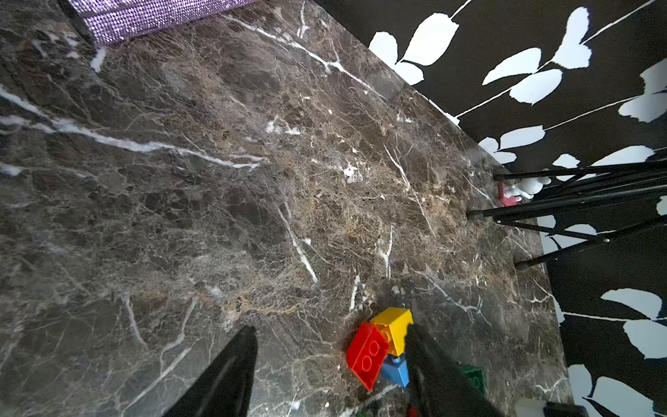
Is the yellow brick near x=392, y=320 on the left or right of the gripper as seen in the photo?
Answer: right
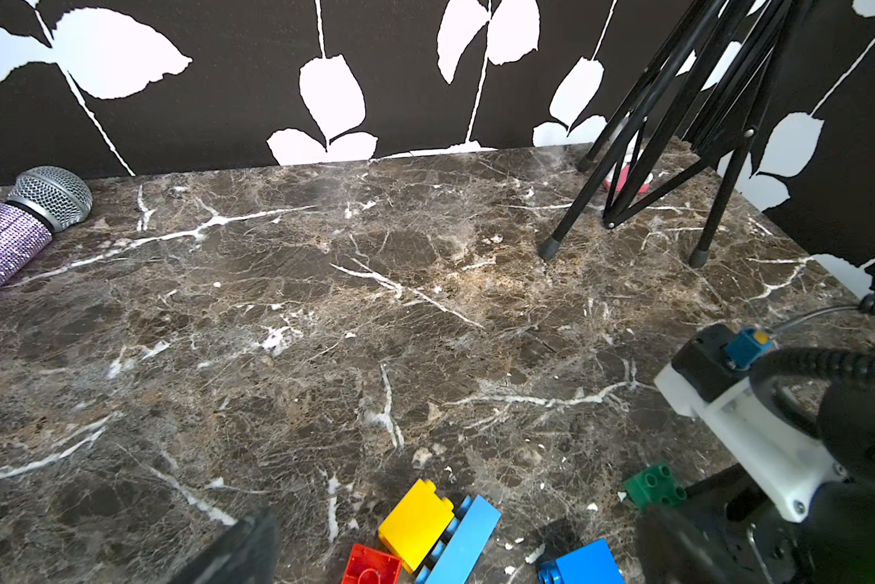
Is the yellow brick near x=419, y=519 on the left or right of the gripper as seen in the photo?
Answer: left
